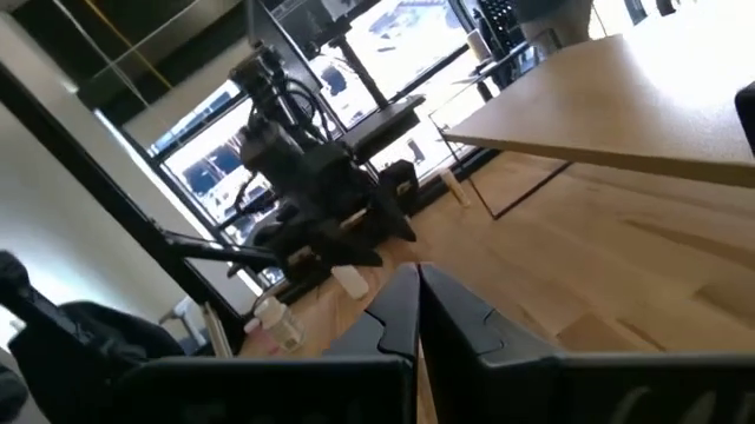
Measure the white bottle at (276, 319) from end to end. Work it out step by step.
Physical span ≈ 8.7 cm
Edges: (261, 303), (300, 344)
Apparent span = sqrt((300 - 261)^2 + (344 - 303)^2) = 57 px
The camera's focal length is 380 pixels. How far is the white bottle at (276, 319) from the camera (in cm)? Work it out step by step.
Distance = focal length * physical span / apparent span = 380 * 8.7 / 57 = 58.0 cm
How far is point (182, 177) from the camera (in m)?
3.148
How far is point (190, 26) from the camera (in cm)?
275.7
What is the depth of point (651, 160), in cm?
18.8
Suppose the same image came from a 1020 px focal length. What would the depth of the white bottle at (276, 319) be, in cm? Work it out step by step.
Distance = focal length * physical span / apparent span = 1020 * 8.7 / 57 = 155.7 cm
